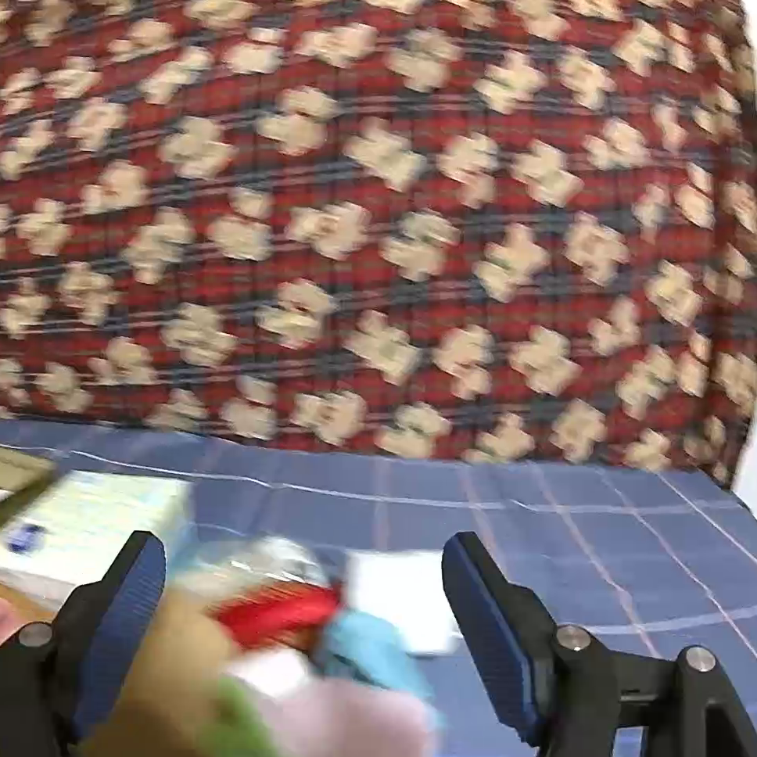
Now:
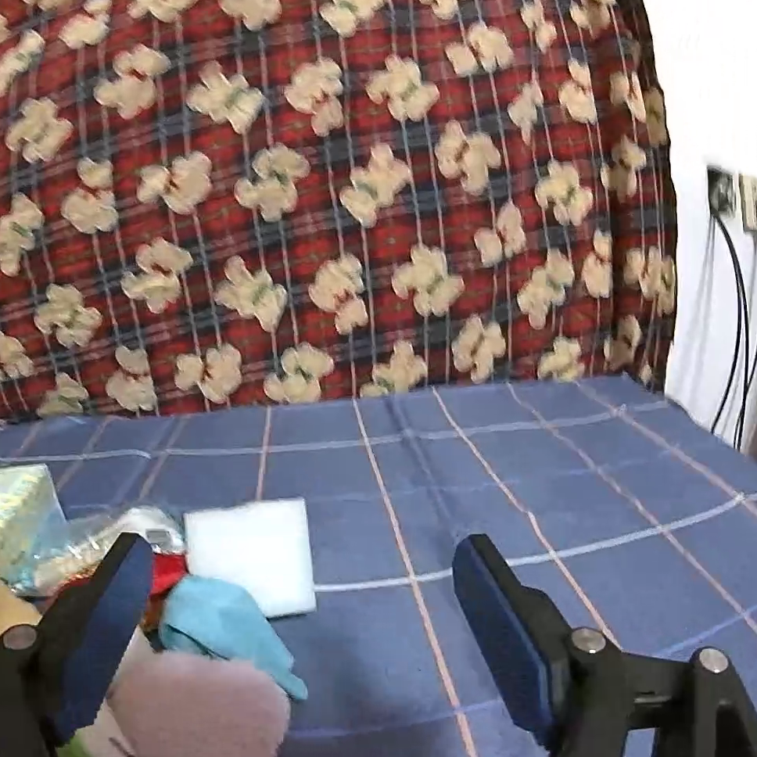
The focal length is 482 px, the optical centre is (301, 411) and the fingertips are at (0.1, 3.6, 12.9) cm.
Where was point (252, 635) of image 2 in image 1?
[405, 670]
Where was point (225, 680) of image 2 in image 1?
[384, 707]
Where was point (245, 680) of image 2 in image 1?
[401, 708]
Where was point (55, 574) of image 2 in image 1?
[201, 590]
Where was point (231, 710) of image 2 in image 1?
[389, 734]
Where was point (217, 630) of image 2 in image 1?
[379, 663]
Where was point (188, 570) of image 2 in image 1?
[348, 605]
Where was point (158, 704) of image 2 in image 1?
[327, 724]
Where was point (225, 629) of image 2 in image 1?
[386, 662]
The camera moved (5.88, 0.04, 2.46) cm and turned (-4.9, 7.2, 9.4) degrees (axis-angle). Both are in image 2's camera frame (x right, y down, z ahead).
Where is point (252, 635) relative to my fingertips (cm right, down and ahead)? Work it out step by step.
Same point in image 1: (405, 670)
Lens distortion: too large to triangulate
Estimated depth: about 18.5 cm
Right of the camera: about -2.0 cm
Down from the camera: about 9.3 cm
From the fingertips = (right, down, depth) - fingertips = (-2.0, 9.3, 18.5) - (0.1, 3.6, 12.9) = (-2.1, 5.7, 5.6) cm
Would the fingertips close on that exact spot? no
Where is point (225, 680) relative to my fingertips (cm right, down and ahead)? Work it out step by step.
Same point in image 1: (384, 707)
Lens distortion: too large to triangulate
Estimated depth: about 15.5 cm
Right of the camera: about -2.8 cm
Down from the camera: about 9.8 cm
From the fingertips = (right, down, depth) - fingertips = (-2.8, 9.8, 15.5) - (0.1, 3.6, 12.9) = (-2.9, 6.2, 2.6) cm
Would the fingertips close on that exact spot? no
